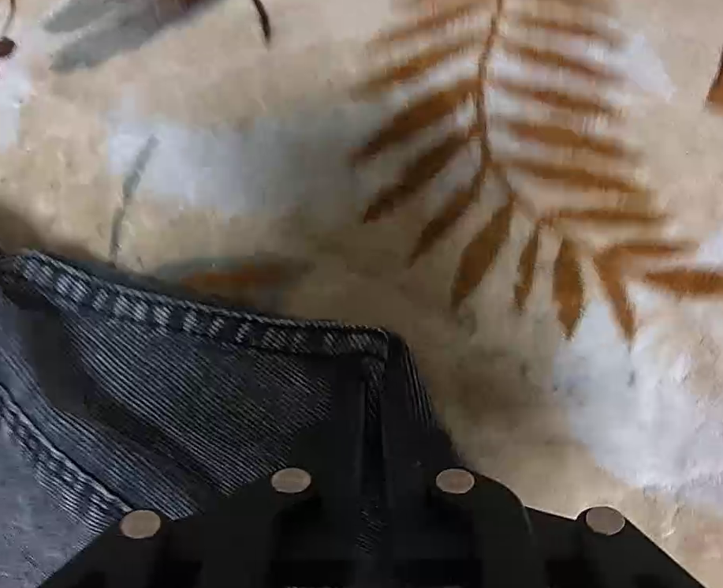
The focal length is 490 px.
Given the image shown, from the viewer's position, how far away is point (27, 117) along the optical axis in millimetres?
178

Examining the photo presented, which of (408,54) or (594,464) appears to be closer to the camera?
(594,464)

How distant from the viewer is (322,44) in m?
0.170

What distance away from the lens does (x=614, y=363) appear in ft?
0.440

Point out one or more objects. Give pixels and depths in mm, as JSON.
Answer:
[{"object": "pants", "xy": [80, 378], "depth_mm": 119}]

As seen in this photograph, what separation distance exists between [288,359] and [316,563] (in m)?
0.065

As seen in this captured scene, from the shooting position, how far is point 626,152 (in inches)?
5.90

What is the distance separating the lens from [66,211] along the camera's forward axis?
16.4 cm

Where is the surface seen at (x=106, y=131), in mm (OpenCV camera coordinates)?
(-104, -64, 168)

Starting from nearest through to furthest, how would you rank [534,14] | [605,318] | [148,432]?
[148,432] → [605,318] → [534,14]

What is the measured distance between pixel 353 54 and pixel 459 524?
16.2 cm

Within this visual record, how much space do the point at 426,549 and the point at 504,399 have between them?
72mm

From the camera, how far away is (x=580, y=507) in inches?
4.89

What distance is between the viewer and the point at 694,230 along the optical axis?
14.0 cm

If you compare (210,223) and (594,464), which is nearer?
(594,464)

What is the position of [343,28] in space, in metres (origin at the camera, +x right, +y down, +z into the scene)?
(-0.007, -0.105, 0.172)

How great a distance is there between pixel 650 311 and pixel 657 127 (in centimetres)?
7.3

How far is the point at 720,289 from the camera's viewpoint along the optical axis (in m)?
0.133
